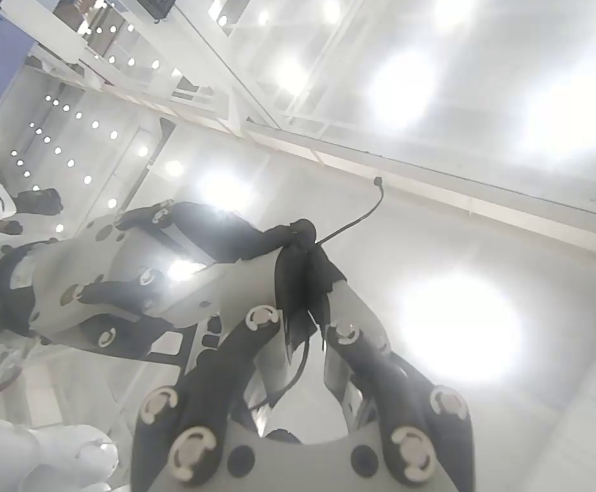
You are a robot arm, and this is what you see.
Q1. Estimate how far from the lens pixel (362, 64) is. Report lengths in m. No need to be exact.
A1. 4.4

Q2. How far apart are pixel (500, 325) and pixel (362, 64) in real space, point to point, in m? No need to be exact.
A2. 4.3

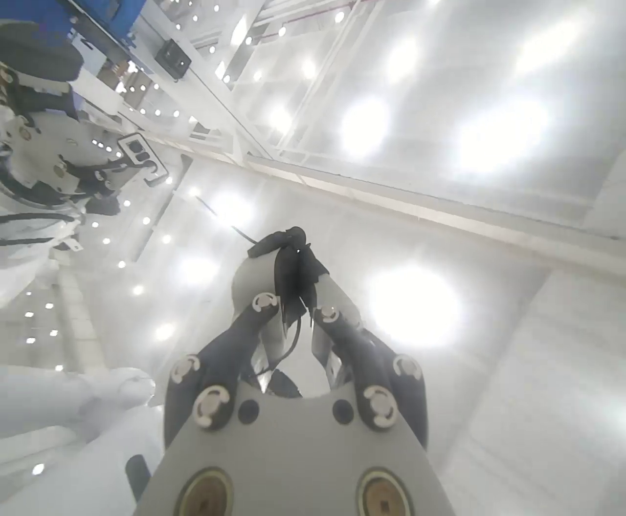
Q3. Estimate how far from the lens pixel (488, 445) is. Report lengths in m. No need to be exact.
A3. 3.6

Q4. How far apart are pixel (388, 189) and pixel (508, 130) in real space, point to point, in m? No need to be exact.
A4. 1.7

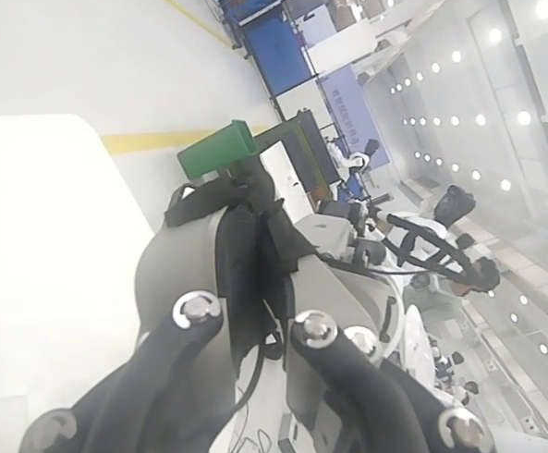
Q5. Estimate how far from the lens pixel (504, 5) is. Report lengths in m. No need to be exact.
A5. 5.7

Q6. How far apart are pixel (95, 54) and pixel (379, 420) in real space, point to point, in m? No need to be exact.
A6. 2.6

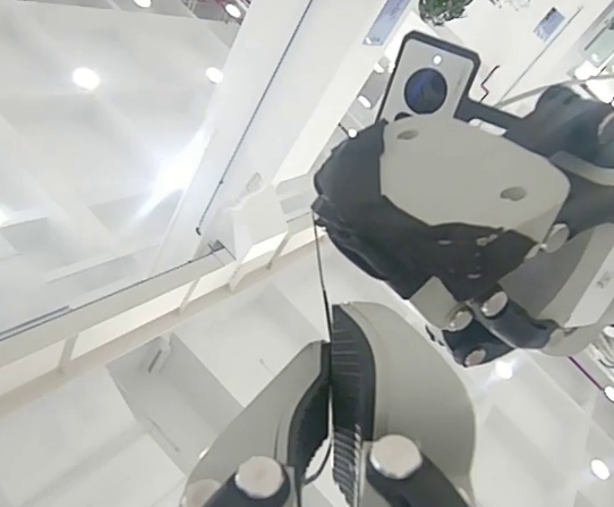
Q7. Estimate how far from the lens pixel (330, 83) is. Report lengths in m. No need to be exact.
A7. 5.5

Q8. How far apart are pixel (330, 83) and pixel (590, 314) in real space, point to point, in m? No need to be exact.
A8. 5.6

